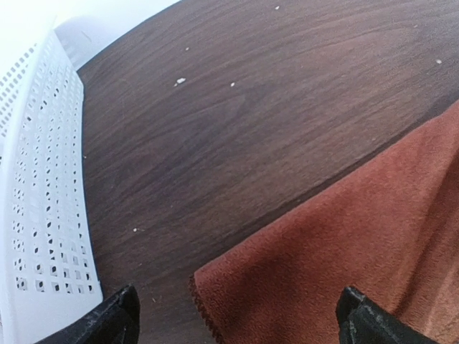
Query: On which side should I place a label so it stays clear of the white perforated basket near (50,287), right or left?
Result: Right
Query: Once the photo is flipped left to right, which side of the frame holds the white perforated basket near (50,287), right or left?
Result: Right
